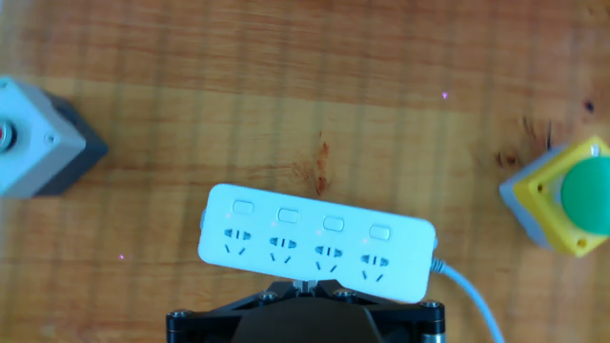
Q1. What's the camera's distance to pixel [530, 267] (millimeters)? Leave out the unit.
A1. 408

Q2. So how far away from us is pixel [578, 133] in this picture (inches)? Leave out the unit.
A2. 16.2

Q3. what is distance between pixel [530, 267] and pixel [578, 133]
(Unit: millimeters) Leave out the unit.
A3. 135

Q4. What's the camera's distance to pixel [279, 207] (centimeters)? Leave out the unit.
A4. 39.1

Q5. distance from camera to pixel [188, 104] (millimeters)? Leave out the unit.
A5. 426

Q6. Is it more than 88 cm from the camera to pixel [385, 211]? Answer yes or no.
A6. No.

